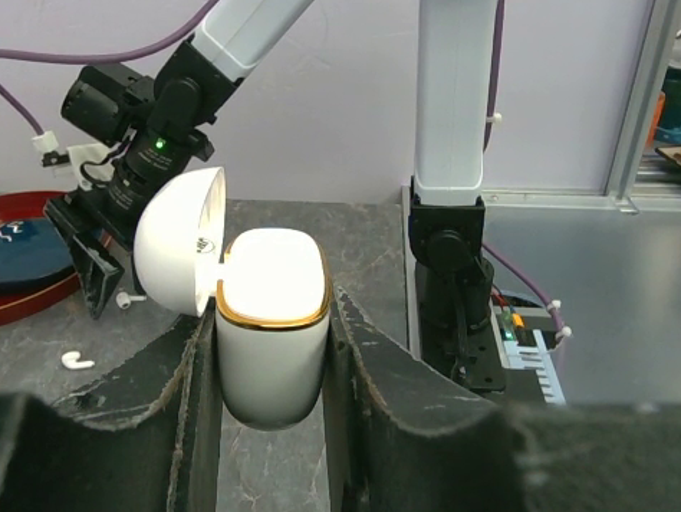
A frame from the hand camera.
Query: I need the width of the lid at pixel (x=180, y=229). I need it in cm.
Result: 2.0 cm
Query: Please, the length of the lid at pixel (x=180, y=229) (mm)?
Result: 32 mm
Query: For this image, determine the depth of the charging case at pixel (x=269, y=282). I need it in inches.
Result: 4.5 in
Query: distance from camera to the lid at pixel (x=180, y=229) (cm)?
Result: 12.1 cm
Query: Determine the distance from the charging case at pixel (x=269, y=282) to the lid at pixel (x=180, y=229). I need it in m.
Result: 0.023 m
